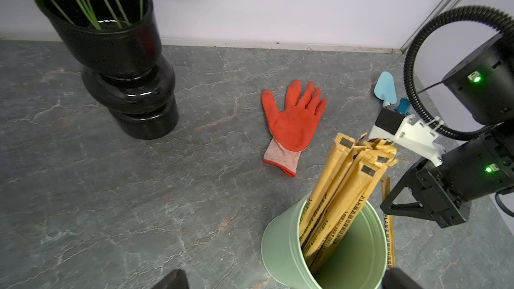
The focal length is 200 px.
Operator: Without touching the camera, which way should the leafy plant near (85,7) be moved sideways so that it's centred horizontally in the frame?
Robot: Right.
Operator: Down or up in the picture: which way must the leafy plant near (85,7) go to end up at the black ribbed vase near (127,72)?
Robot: Down.
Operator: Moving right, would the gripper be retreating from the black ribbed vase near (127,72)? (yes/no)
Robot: Yes.
